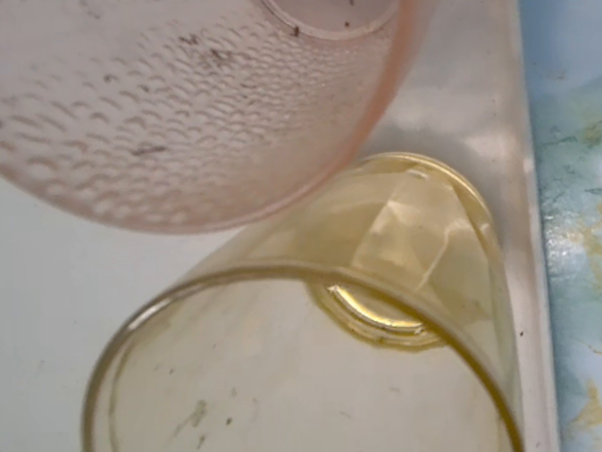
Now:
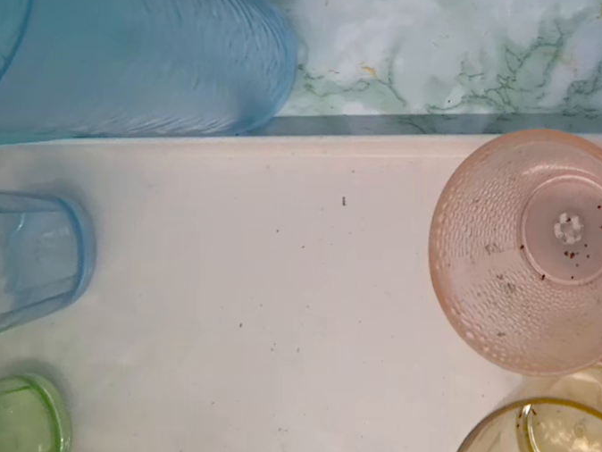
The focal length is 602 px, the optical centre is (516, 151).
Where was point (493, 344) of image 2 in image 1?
[117, 179]
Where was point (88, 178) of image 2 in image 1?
out of view
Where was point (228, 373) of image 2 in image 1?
out of view
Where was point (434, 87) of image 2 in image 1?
out of view
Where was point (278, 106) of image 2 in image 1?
out of view
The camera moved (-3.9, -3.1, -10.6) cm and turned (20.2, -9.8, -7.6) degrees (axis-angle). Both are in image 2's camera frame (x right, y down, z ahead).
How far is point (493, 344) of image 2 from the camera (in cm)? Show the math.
Same point in image 1: (117, 179)
Lens distortion: small, but non-square pixels can throw off triangulation
Depth by eye ≈ 20.1 cm
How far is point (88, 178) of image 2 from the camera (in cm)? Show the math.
Same point in image 1: out of view, so can't triangulate
Depth by eye ≈ 32.2 cm
